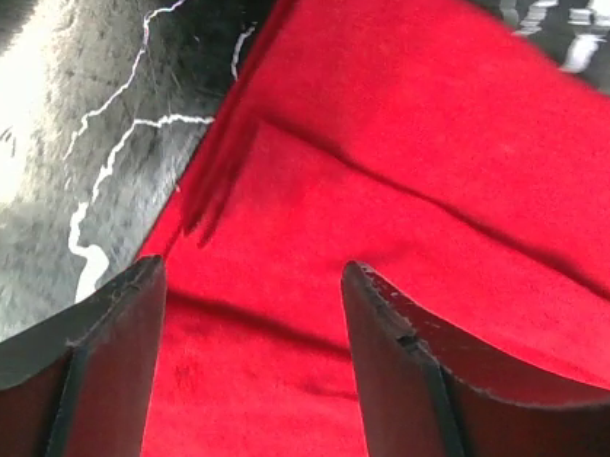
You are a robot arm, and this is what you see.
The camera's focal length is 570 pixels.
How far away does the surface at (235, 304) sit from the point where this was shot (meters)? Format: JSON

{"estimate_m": 0.20}

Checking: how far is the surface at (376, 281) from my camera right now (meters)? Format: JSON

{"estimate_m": 0.13}

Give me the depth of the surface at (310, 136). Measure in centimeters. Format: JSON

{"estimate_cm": 17}

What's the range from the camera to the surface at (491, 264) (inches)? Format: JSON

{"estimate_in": 8}

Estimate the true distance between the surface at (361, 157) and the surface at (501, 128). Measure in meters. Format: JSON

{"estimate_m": 0.04}

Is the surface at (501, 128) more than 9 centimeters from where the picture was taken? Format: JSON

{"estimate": true}

